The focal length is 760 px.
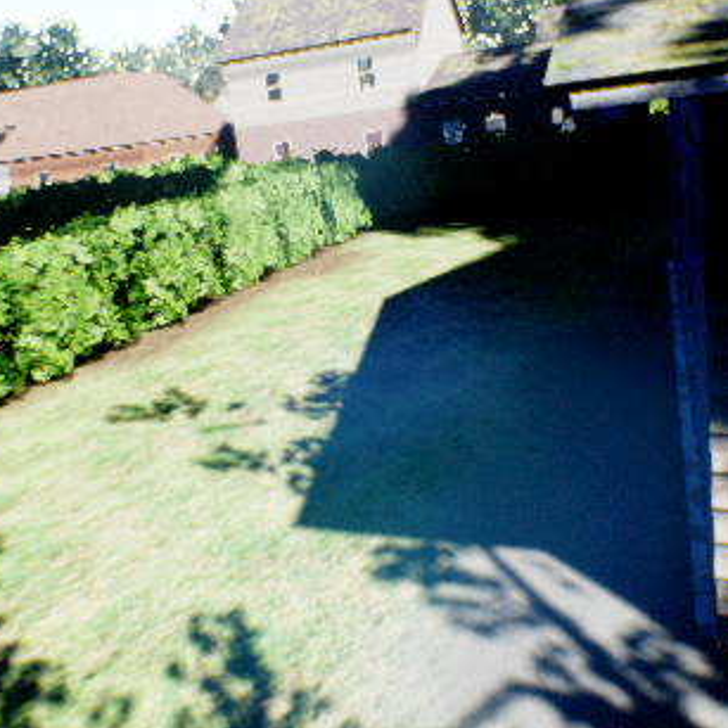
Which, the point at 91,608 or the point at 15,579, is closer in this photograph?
the point at 91,608

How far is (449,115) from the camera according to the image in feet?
114

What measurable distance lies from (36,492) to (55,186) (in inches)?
982

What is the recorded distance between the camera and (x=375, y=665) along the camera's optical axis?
5.33 meters

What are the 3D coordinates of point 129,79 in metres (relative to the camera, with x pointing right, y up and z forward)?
(-15.03, 18.33, 46.28)

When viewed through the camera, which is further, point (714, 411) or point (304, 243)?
point (304, 243)

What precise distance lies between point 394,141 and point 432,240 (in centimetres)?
1786

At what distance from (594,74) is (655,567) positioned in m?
4.24

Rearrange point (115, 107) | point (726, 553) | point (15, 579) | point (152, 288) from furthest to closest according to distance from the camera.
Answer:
point (115, 107) > point (152, 288) > point (15, 579) > point (726, 553)

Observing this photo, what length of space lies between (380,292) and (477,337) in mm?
3906

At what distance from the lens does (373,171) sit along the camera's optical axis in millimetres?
22676

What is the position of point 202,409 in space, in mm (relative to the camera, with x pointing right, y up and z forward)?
(-2166, -543, 10236)

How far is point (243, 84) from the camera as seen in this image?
123 ft

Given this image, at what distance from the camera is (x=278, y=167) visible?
931 inches

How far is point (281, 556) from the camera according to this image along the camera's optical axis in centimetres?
669

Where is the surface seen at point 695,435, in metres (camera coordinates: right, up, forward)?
(2.86, -0.57, 6.75)

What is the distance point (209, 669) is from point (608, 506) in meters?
3.54

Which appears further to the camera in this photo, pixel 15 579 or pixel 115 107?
pixel 115 107

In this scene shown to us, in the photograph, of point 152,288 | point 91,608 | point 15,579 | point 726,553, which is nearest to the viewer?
point 726,553

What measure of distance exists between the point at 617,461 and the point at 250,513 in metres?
3.56

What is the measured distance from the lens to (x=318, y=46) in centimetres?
3511

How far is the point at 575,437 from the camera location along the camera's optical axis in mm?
8092

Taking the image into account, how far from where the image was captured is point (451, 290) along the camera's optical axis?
47.8 feet
